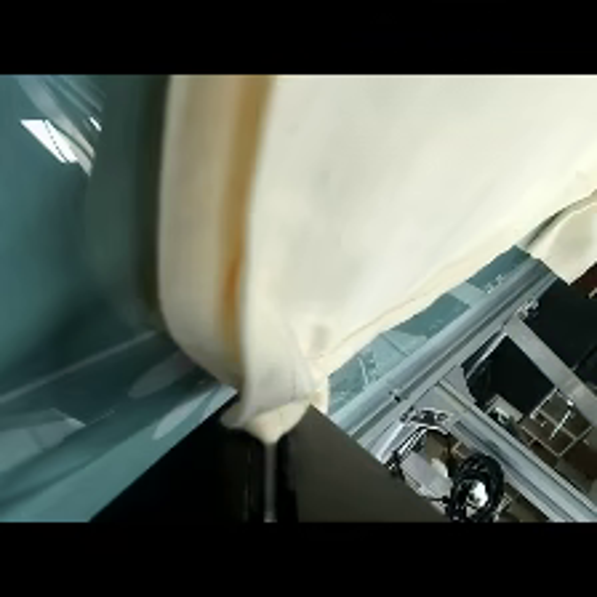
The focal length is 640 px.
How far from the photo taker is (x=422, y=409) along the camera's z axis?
18.22 inches

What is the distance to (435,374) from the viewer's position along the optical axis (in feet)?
1.520

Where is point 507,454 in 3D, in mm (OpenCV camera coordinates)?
(165, 105, 459)

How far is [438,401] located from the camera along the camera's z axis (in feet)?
1.519

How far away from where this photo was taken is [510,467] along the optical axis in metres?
0.460

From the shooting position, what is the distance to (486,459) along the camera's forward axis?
1.509 feet

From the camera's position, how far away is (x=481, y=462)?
1.515ft

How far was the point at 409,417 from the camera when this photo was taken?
0.467 m

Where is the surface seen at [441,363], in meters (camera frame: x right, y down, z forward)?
(0.118, 0.040, 0.465)

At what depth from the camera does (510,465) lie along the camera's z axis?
460mm

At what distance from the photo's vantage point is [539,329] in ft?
2.115
